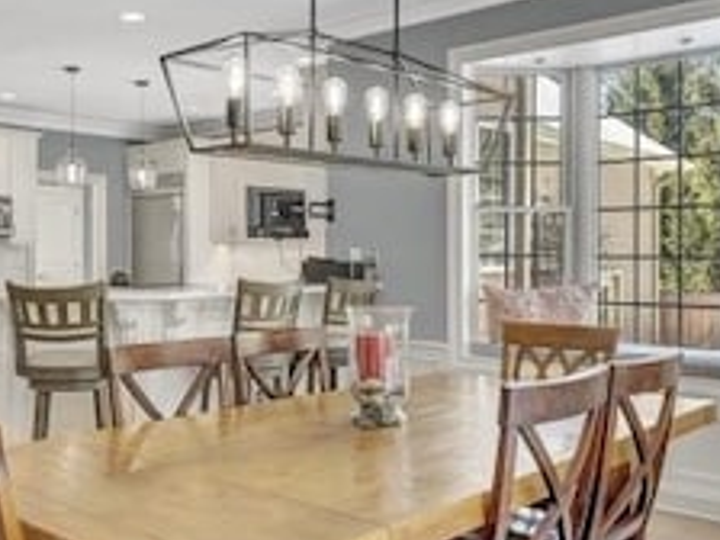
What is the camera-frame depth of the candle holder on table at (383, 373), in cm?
226.0
